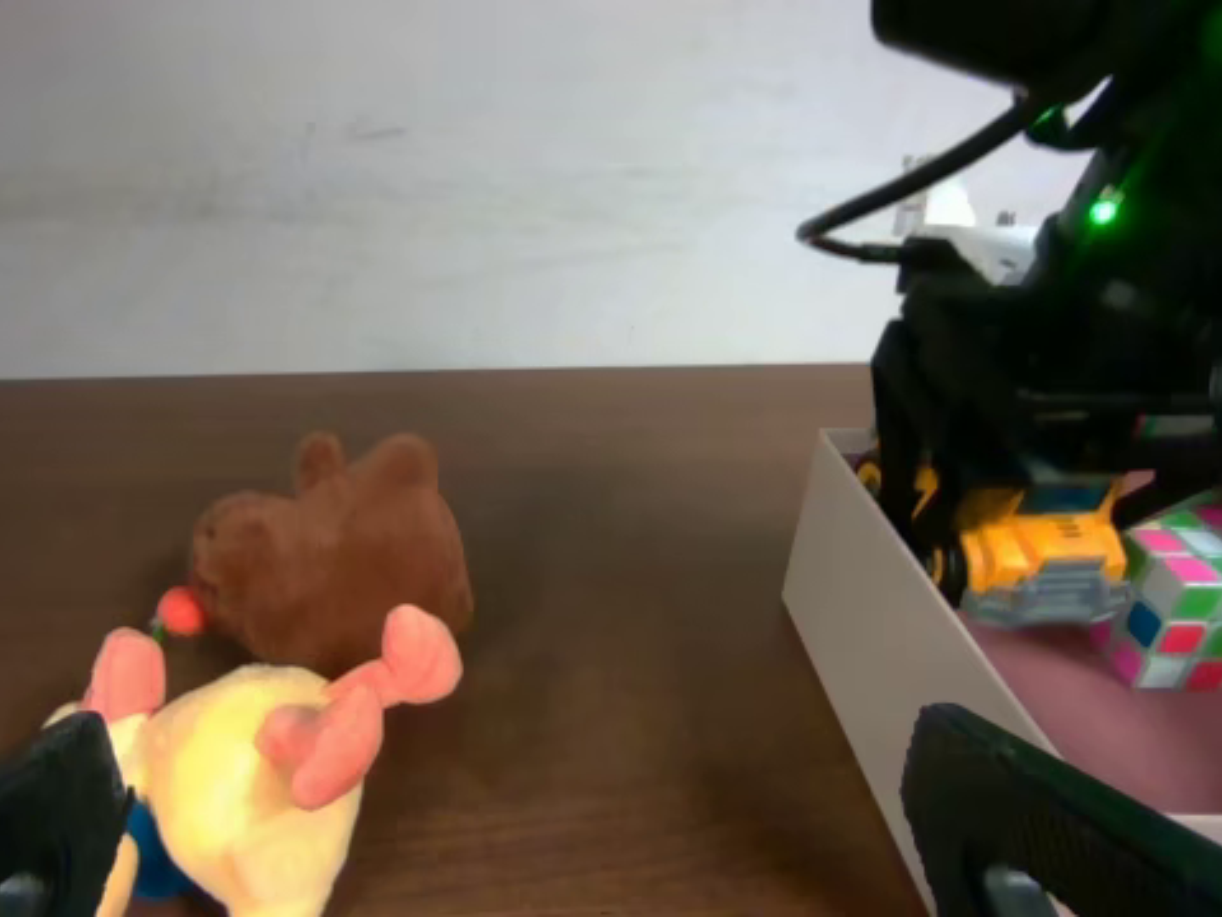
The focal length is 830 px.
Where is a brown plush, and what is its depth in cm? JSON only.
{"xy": [319, 559], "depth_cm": 32.3}
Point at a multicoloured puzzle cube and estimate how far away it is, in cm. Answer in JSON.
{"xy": [1200, 638], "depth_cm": 32.9}
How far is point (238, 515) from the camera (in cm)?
33.7
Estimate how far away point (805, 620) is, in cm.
36.4
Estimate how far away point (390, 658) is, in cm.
26.7
